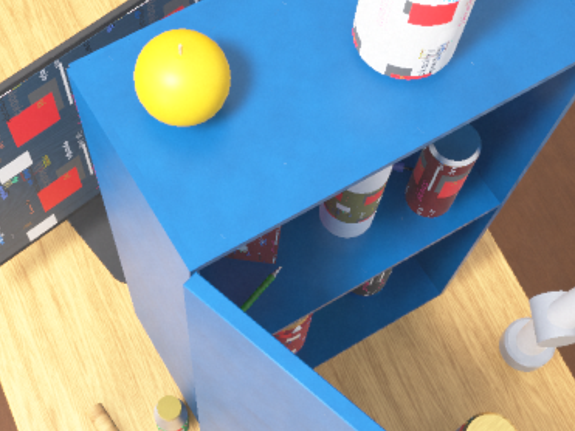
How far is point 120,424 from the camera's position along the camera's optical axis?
126.4cm

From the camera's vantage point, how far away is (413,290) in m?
1.360

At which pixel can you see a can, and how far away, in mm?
(442, 171), 955 mm

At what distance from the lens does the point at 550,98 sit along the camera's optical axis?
0.891 m

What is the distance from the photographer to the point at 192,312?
2.379 ft

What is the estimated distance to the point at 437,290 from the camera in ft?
4.467

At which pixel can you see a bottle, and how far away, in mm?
(171,417), 1153 mm

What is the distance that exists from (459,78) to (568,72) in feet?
0.456

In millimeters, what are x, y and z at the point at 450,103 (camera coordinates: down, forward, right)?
(-87, 755, 127)

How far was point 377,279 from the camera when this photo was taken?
1.278m

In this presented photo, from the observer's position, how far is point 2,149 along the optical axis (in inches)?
39.30

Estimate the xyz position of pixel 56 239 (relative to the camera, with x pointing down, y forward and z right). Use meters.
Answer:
(0.035, 1.364, -0.334)

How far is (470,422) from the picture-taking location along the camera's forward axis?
1186 mm
